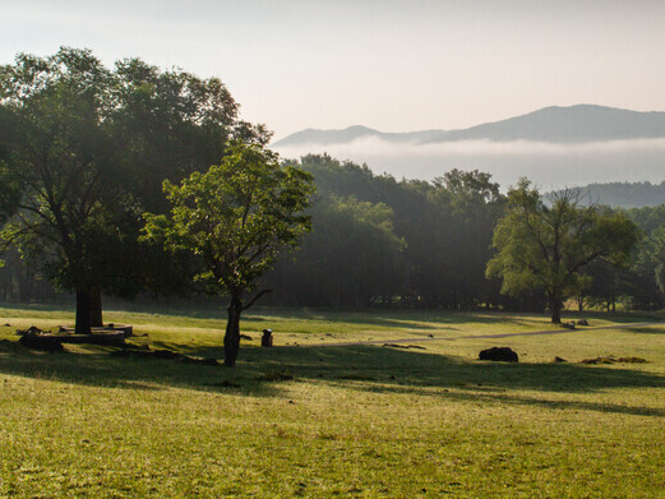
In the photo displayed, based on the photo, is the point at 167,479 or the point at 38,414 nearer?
the point at 167,479

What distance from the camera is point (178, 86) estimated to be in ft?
151

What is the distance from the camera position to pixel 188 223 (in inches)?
1296

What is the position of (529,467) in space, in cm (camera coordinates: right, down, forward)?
(324, 358, 1272)

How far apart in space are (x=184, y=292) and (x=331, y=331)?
19.1m

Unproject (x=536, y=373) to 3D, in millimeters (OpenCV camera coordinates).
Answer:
(8709, 5263, 32824)

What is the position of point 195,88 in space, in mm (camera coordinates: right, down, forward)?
(-8135, -9652, 46841)

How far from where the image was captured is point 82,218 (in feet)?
141

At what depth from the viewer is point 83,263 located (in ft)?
128

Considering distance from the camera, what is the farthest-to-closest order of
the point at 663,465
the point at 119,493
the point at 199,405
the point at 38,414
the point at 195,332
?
the point at 195,332, the point at 199,405, the point at 38,414, the point at 663,465, the point at 119,493

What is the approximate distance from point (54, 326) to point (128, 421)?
35572 millimetres

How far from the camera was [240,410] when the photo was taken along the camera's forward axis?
18.8 metres

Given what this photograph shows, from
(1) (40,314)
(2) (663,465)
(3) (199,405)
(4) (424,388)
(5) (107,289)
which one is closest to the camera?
(2) (663,465)

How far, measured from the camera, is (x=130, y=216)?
41.5 meters

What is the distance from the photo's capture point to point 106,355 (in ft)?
113

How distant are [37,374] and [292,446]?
14.0m

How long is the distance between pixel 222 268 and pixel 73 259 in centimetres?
1072

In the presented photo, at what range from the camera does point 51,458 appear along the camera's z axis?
11932mm

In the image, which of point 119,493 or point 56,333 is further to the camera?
point 56,333

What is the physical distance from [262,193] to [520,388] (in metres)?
13.3

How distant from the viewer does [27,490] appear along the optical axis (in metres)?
10.3

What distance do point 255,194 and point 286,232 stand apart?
224 cm

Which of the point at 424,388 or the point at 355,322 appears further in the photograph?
the point at 355,322
